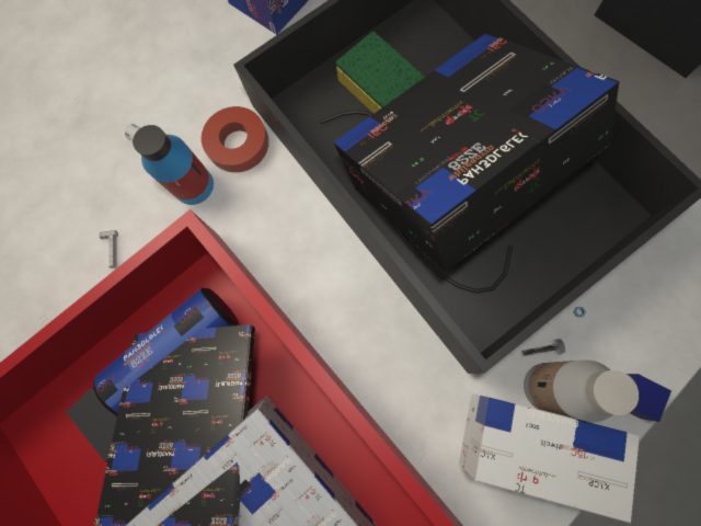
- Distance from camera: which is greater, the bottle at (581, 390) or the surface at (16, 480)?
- Of the bottle at (581, 390) and the surface at (16, 480), the camera is farther from the surface at (16, 480).
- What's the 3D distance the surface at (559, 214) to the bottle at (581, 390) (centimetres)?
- A string stretched from the surface at (559, 214) to the bottle at (581, 390) would measure 21.0 cm.
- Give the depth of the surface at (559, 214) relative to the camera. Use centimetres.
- In this image, the depth of the surface at (559, 214) is roughly 47.9 cm.
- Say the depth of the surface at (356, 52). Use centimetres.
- The surface at (356, 52) appears at a camera distance of 50.2 cm.
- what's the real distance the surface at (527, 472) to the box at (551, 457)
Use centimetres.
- The box at (551, 457) lies at a distance from the surface at (527, 472) of about 2.3 cm.
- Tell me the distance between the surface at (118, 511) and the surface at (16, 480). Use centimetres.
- The distance of the surface at (118, 511) from the surface at (16, 480) is about 14.5 cm.
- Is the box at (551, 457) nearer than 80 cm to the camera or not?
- Yep
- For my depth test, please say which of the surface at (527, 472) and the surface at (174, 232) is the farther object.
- Of the surface at (527, 472) and the surface at (174, 232), the camera is farther from the surface at (174, 232).
